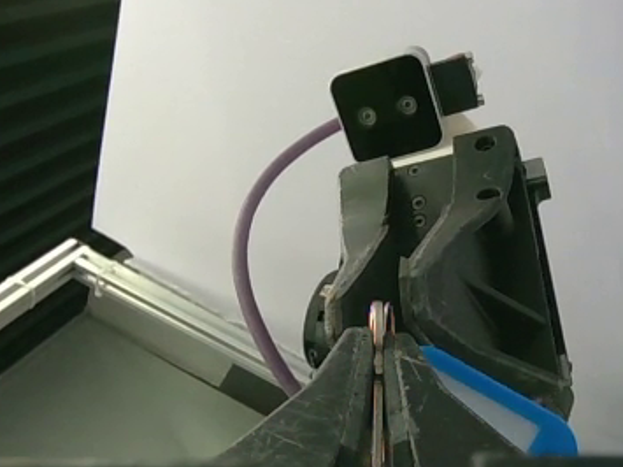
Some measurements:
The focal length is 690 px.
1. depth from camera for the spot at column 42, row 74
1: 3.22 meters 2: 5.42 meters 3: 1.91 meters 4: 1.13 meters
1
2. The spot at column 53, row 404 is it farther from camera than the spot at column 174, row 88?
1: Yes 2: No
1
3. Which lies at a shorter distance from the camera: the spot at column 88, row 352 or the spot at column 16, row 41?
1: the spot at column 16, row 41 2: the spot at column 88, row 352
1
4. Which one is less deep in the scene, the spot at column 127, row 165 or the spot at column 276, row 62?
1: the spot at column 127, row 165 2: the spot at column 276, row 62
2
